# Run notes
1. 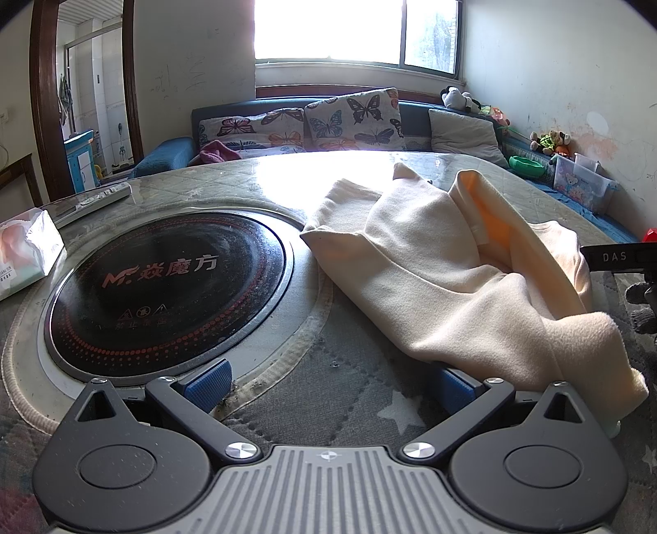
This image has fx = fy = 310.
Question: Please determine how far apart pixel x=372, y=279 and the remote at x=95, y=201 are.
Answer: 44.2 cm

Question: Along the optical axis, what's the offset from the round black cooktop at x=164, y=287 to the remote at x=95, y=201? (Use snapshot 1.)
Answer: 12.8 cm

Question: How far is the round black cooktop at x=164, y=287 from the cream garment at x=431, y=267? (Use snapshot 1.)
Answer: 20.7 cm

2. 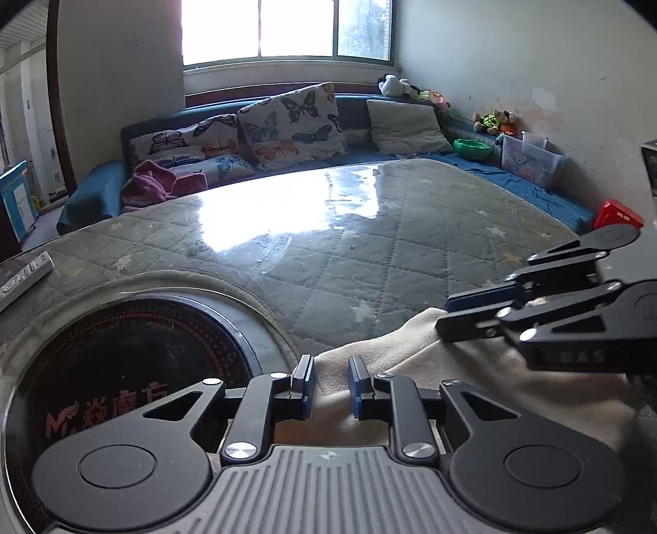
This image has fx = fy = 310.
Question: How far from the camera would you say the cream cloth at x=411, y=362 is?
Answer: 17.4 cm

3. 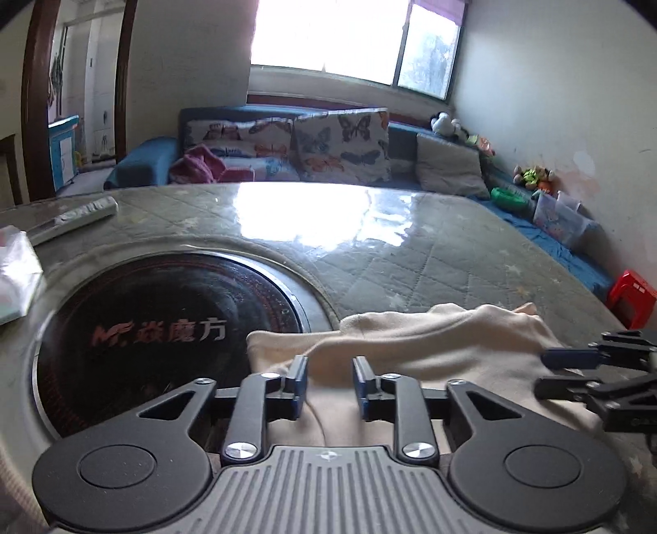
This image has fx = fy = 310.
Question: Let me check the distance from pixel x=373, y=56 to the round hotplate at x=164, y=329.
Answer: 299.8 cm

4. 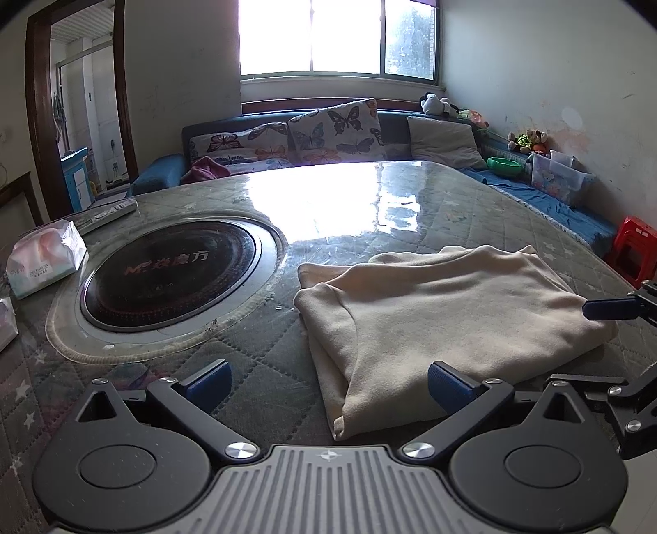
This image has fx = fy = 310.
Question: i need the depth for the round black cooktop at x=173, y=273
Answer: 31.0 cm

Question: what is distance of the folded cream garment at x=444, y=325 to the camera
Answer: 21.1 cm

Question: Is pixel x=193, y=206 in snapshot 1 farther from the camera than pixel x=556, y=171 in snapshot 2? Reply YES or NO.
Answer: NO

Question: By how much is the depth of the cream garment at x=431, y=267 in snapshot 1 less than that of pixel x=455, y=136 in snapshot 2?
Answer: 180.6 cm

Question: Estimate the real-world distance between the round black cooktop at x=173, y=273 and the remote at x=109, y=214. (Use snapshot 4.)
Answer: 28.3 cm

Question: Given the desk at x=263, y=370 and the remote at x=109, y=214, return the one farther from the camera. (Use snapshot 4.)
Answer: the remote

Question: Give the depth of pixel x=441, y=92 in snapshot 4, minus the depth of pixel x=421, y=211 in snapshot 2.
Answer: 222.1 cm

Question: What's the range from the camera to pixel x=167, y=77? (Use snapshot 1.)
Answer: 134.3 cm

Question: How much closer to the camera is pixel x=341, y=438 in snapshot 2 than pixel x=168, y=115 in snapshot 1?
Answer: 136.0 cm

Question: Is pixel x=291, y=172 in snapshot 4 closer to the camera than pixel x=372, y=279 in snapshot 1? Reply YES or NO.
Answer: NO

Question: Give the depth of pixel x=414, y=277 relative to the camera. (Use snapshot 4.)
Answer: 25.8 cm

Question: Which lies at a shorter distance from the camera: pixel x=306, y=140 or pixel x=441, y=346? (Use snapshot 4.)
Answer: pixel x=441, y=346

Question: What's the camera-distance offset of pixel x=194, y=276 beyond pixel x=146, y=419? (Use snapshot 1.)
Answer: 15.5 cm

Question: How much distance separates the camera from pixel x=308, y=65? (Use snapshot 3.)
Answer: 211.9 cm

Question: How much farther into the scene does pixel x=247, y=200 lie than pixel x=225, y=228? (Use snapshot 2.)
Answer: 6.0 cm

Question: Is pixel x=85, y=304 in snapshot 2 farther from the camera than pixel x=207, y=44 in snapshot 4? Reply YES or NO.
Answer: NO

